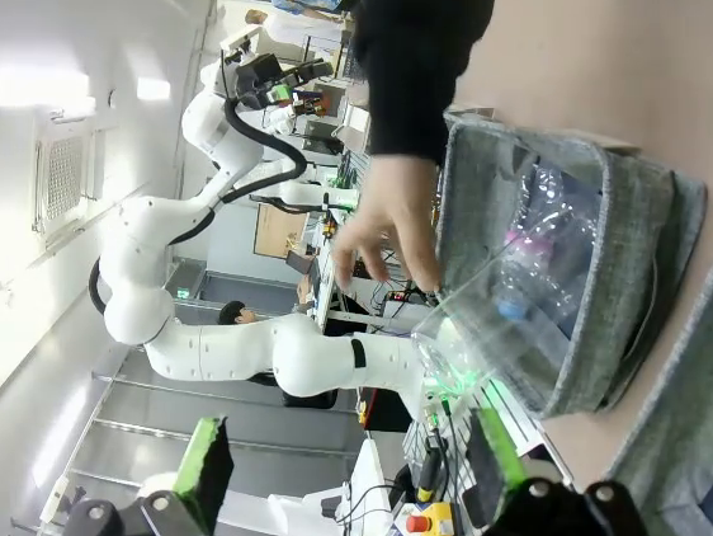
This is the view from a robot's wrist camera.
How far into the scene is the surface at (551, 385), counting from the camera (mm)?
383 mm
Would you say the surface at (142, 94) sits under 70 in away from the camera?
No
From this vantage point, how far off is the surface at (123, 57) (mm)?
3020 mm
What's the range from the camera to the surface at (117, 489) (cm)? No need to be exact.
268 cm
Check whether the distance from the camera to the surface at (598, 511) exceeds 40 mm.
Yes
